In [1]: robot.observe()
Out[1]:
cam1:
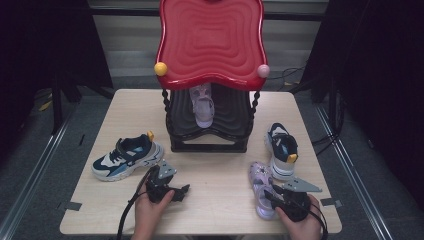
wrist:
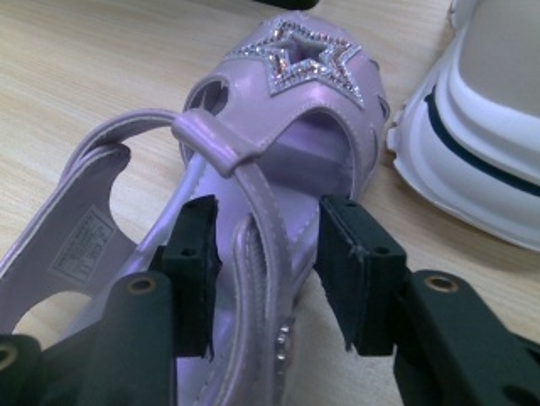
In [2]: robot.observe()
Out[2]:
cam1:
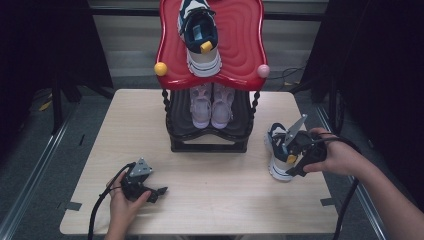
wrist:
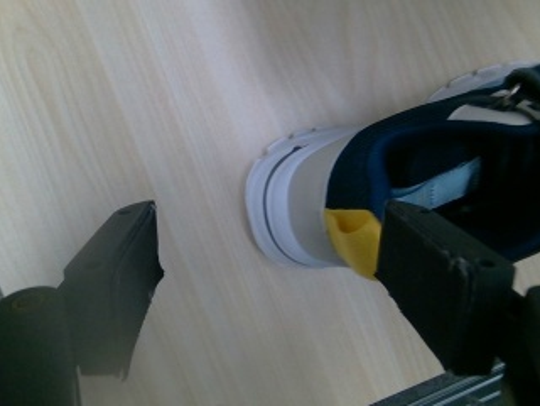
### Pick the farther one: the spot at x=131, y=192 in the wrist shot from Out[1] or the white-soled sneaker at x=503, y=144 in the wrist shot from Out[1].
spot at x=131, y=192 in the wrist shot from Out[1]

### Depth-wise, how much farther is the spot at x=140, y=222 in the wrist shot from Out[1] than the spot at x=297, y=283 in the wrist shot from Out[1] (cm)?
3.8

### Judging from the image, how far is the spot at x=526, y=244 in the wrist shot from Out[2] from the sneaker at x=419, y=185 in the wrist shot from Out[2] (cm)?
4.2

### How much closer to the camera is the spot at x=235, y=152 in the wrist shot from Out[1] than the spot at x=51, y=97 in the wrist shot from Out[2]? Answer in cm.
13.0

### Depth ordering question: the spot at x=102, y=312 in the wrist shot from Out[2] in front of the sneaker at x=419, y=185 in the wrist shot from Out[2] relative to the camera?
yes

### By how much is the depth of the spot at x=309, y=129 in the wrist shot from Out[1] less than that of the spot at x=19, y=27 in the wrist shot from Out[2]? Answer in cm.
6.2

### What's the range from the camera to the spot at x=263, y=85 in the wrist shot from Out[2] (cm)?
22.0

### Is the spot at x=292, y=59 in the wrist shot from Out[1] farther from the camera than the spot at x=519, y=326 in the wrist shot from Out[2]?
yes

